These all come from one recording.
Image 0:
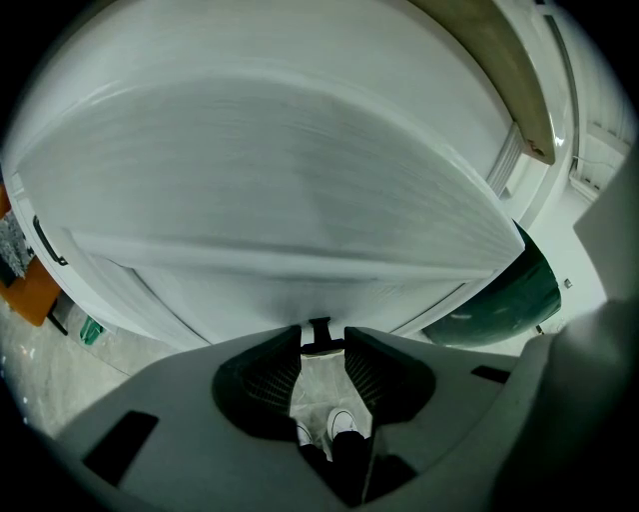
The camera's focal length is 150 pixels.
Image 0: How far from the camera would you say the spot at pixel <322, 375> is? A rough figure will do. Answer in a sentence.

The spot at pixel <322, 375> sits about 43 cm away.

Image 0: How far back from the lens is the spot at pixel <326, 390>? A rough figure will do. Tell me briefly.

Looks like 40 cm.

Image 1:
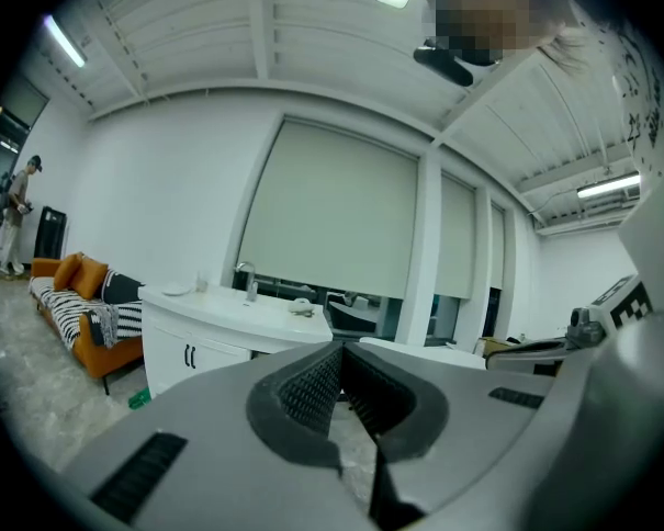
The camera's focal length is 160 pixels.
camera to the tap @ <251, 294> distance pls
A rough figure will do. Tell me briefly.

Somewhere near 102 cm.

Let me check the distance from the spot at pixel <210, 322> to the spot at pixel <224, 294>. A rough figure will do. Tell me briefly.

Estimated: 46 cm.

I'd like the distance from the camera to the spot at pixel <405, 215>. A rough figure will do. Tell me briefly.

152 cm.

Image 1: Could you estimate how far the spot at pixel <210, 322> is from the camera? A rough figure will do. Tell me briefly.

Somewhere near 61 cm.

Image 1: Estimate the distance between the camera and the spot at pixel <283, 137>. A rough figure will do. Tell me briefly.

Roughly 133 cm.

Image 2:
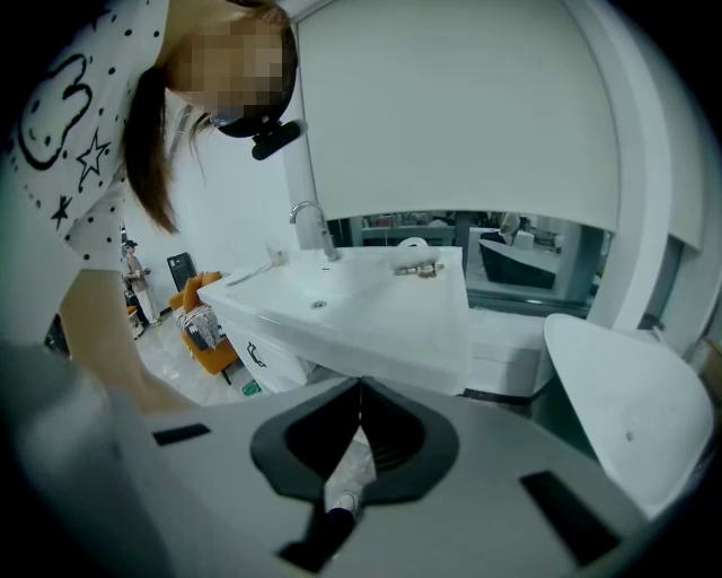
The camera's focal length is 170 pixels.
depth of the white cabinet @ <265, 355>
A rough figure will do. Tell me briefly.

About 54 cm from the camera.

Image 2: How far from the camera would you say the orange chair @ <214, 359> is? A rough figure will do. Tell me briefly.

Looks like 90 cm.

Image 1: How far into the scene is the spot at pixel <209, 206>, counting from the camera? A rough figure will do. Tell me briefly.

Somewhere near 106 cm.

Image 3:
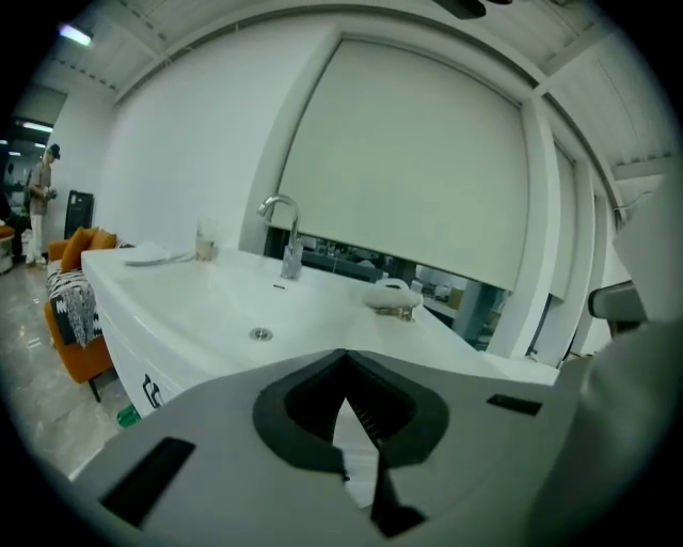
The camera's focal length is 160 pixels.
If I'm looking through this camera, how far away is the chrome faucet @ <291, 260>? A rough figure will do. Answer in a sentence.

I'd say 48 cm.

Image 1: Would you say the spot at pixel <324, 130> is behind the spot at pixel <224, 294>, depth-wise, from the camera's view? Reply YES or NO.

YES

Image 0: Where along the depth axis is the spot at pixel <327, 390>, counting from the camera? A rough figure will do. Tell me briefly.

Roughly 40 cm.

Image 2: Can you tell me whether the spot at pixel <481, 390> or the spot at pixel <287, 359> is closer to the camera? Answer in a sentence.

The spot at pixel <287, 359> is closer to the camera.

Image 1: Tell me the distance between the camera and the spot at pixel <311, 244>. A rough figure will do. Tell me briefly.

136 cm, roughly.

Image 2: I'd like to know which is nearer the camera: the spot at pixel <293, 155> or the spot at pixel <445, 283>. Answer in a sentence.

Pretty sure it's the spot at pixel <445, 283>.

